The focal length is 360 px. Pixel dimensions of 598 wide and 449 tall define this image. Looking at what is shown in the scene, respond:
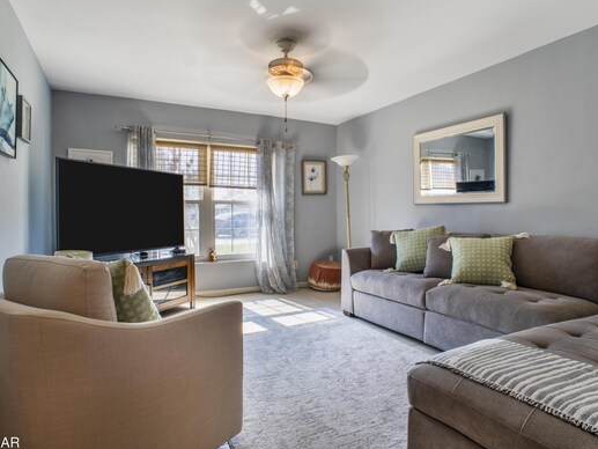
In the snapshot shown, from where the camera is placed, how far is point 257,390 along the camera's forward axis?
7.33ft

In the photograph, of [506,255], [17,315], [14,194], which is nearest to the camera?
[17,315]

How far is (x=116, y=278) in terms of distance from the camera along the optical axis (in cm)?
144

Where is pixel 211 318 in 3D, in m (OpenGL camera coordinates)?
(-0.36, -0.39, -1.51)

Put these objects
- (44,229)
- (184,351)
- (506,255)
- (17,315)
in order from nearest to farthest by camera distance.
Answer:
(17,315), (184,351), (506,255), (44,229)

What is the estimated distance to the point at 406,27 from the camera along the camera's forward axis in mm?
2565

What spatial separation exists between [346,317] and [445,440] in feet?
8.23

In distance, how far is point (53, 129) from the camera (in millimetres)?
3869

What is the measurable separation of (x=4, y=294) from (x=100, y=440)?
0.65 meters

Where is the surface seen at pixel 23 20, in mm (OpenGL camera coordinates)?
(-1901, 1411, -2479)

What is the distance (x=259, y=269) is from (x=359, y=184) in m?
1.78

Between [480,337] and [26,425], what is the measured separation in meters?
2.46

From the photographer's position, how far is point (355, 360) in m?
2.65

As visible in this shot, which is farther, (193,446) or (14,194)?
(14,194)

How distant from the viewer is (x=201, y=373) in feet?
4.79

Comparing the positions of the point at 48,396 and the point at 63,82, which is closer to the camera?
the point at 48,396

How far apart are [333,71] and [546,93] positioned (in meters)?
1.76

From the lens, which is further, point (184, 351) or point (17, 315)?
point (184, 351)

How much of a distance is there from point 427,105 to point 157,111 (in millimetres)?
3109

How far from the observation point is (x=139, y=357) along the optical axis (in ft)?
4.08

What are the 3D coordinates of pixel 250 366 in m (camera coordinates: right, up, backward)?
(-0.34, -0.99, -2.58)

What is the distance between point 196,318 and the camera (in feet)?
4.76

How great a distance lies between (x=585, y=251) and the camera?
2471 millimetres
